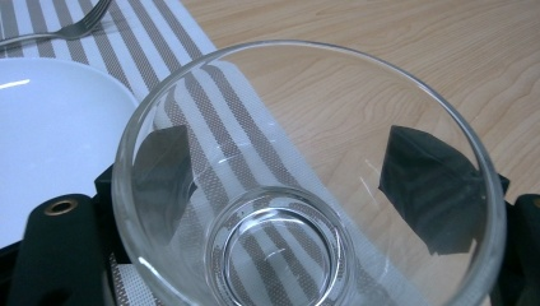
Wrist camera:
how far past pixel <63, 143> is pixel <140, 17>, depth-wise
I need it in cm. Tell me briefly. The depth gap between pixel <63, 143> and the farther pixel <140, 17> is 9.2 cm.
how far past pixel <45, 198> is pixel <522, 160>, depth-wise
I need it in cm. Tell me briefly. The depth gap between pixel <45, 198> and the farther pixel <522, 160> is 4.2 cm.
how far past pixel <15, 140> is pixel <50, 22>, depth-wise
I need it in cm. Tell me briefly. The depth gap between pixel <15, 140> and the farther pixel <50, 22> is 8.1 cm.
